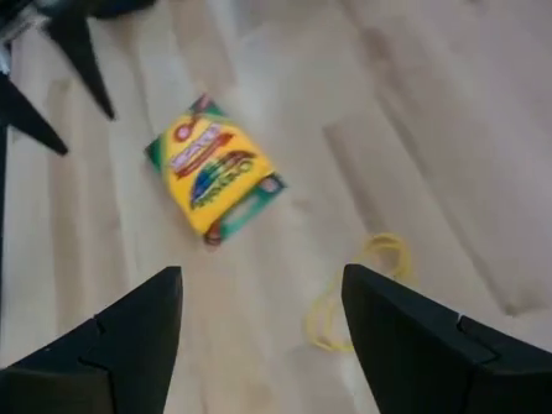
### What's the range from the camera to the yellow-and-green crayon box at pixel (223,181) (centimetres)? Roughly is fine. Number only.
29

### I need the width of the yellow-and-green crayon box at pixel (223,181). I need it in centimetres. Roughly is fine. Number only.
7

